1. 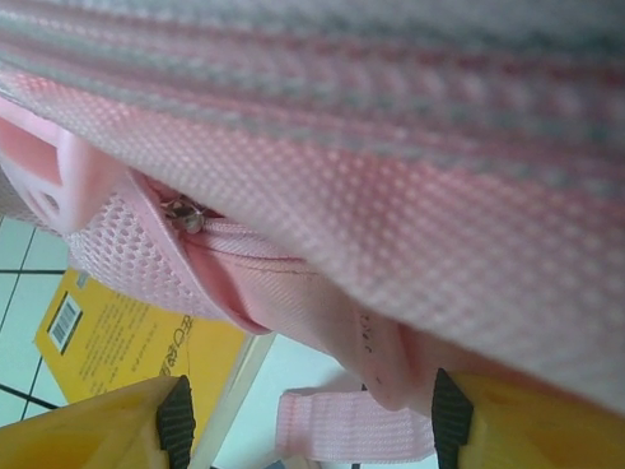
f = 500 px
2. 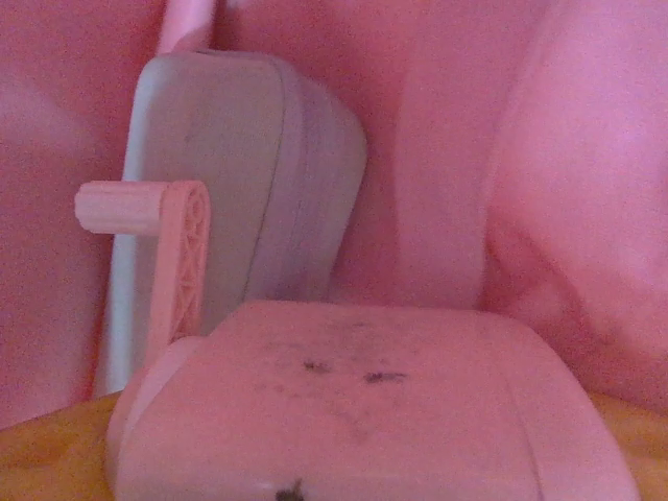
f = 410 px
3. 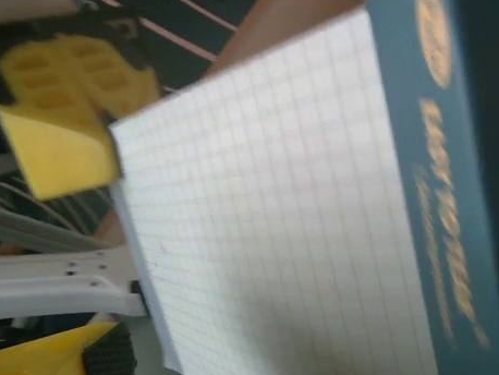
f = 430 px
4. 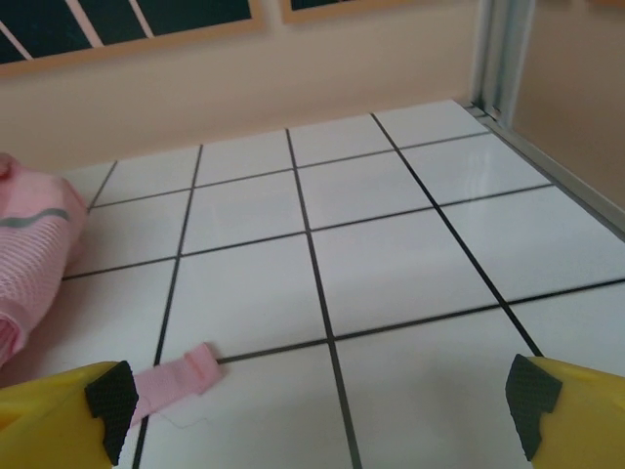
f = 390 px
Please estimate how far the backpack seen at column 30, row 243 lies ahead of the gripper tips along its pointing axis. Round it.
0.13 meters.
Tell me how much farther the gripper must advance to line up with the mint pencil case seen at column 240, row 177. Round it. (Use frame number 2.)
0.03 meters.
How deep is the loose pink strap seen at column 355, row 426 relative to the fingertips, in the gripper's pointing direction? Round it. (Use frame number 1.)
0.07 meters.
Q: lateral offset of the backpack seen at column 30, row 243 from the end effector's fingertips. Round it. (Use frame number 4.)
0.17 meters to the left.
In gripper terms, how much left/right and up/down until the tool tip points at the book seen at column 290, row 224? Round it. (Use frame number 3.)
0.01 meters to the left; 0.03 meters up.
